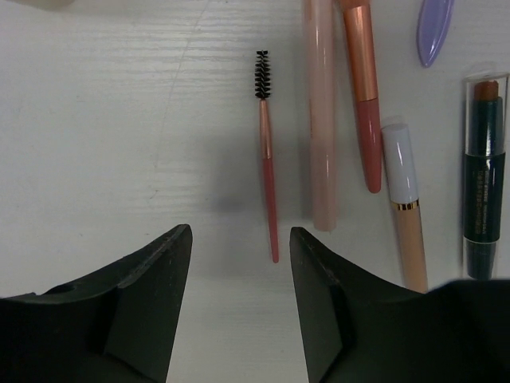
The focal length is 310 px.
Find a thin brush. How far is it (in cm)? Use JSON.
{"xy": [263, 81], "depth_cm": 14.9}
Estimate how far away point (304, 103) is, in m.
0.155
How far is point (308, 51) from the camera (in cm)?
14.4
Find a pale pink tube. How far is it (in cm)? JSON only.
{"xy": [319, 31], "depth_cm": 14.0}
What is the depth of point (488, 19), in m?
0.138
